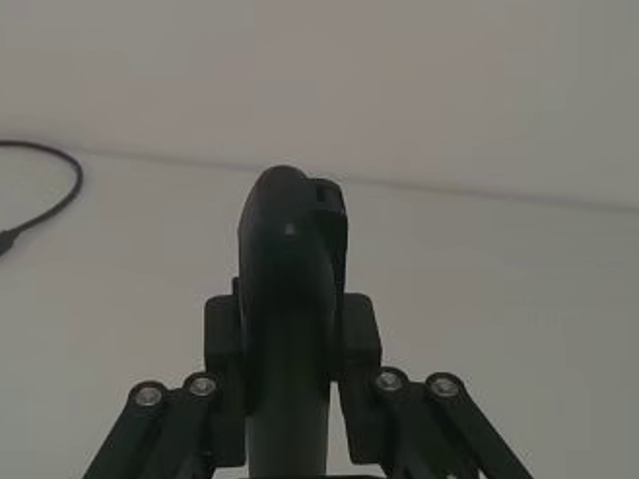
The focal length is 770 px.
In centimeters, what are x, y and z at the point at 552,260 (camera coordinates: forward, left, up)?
(53.2, -15.6, -1.3)

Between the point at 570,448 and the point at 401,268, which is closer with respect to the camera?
the point at 570,448

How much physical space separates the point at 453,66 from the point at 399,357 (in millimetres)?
241

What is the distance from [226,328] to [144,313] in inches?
11.89

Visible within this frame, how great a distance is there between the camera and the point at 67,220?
20.74 inches

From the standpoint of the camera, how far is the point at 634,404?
43.2 centimetres

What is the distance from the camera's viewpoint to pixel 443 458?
0.137 metres

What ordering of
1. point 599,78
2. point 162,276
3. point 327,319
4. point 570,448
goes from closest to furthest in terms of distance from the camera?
point 327,319
point 570,448
point 162,276
point 599,78

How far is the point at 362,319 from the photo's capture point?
166mm

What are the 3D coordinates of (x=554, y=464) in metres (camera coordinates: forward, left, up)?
(0.395, -0.115, -0.110)

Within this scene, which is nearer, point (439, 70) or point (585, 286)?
point (585, 286)

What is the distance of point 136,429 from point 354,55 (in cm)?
47.3

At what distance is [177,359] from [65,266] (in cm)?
11.5

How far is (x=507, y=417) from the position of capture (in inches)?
16.37

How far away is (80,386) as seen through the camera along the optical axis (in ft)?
1.323

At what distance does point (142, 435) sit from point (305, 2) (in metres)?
0.469

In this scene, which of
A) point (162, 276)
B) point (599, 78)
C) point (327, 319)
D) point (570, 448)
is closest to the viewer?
point (327, 319)

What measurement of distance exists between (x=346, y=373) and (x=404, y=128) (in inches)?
18.18

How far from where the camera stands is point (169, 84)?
603 mm

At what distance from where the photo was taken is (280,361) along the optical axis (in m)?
0.157

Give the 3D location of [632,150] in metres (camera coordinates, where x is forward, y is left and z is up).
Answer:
(0.591, -0.235, 0.069)

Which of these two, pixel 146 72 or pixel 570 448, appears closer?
pixel 570 448

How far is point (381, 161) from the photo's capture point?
0.618 metres
